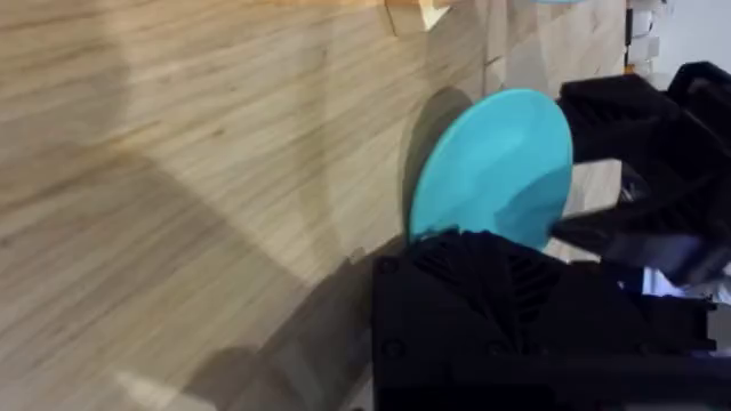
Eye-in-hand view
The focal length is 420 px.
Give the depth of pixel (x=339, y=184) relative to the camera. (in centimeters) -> It's about 15.0 centimeters away.
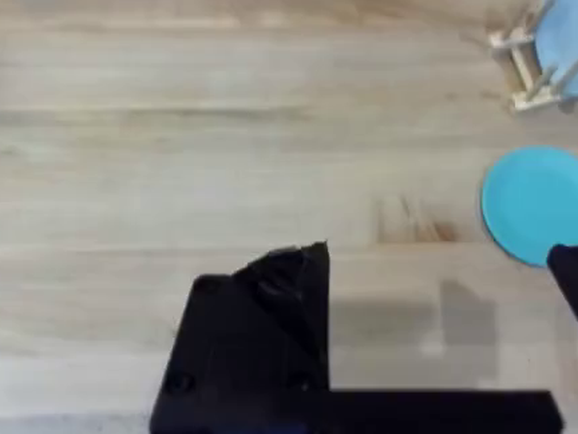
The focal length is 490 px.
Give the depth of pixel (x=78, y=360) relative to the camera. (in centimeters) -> It's about 42.6 centimeters away.
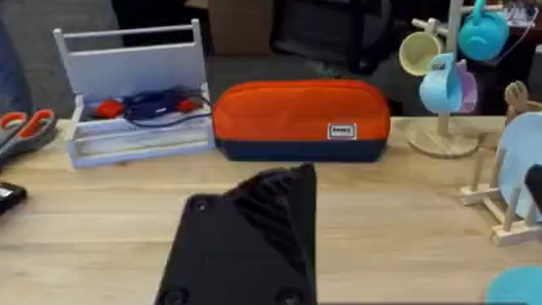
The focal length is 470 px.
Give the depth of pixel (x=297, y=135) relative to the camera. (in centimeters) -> It's about 60.1 centimeters away.
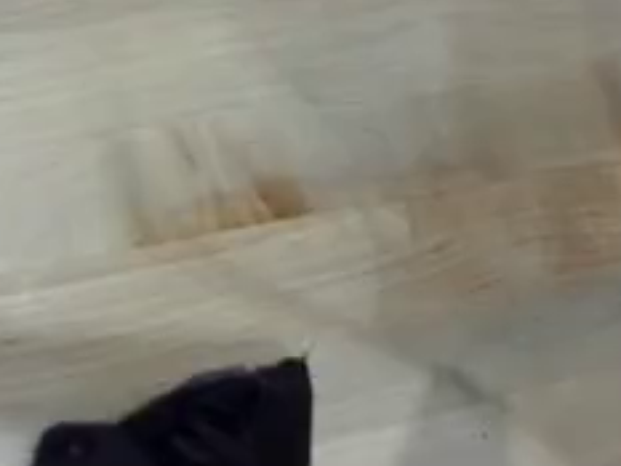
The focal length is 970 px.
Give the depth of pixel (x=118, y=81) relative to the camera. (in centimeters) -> It's about 38.9 centimeters away.
